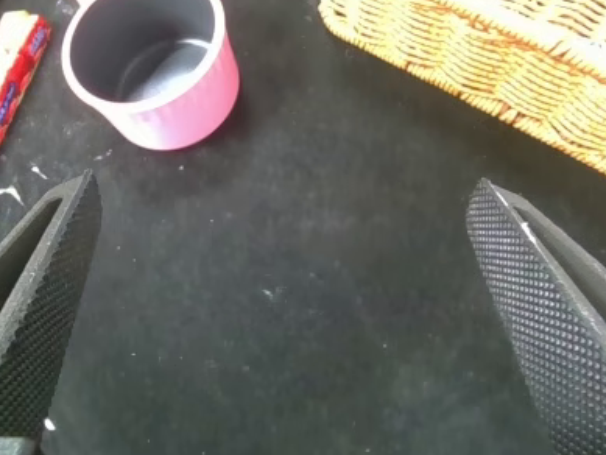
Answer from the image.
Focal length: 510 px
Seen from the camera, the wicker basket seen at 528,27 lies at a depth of 20.9 centimeters.
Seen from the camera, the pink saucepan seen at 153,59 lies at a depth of 30.6 centimeters.
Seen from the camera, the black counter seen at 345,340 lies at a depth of 24.7 centimeters.
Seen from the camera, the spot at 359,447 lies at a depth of 23.2 centimeters.
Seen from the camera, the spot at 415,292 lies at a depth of 25.0 centimeters.
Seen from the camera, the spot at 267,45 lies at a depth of 30.1 centimeters.
